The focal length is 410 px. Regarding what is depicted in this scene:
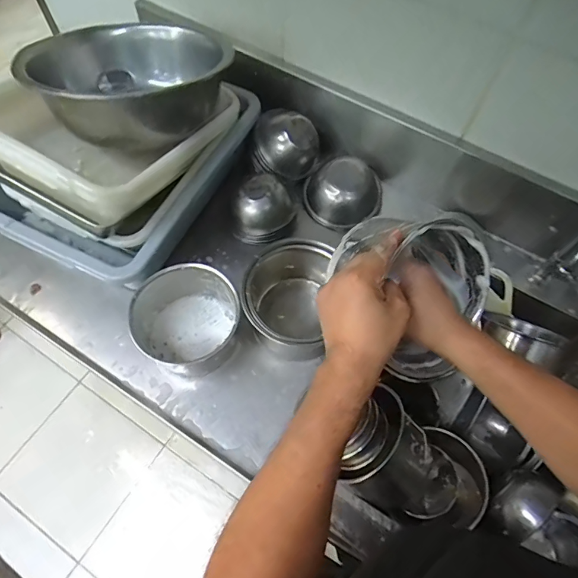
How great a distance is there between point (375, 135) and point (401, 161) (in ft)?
0.28

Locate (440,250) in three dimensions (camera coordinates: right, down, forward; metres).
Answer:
(0.203, -0.052, 0.556)

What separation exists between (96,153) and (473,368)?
0.72 metres

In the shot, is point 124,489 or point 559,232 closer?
point 559,232

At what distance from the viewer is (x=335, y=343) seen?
0.40 m

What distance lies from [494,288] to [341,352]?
622mm

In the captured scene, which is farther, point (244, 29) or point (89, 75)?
point (244, 29)

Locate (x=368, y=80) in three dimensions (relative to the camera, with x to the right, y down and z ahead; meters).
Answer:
(0.227, -0.592, 1.175)

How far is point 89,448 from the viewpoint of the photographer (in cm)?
141.4

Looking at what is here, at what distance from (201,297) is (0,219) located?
1.206 ft

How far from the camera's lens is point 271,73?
963 mm

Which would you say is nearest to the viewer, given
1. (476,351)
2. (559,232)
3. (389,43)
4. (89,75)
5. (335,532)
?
(476,351)

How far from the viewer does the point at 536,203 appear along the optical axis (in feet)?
2.62

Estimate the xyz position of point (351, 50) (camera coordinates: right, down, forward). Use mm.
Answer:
(178, -677, 1176)

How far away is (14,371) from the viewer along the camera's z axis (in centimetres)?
155.8

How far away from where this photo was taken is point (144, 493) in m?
1.38

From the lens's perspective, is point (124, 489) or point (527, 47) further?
point (124, 489)

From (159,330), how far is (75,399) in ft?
2.89

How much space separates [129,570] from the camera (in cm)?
131.2

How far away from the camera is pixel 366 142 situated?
3.085 ft

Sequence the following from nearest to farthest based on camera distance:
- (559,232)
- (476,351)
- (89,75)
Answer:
(476,351)
(89,75)
(559,232)

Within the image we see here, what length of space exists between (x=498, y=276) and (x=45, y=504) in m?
1.54

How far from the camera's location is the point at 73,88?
2.390 feet
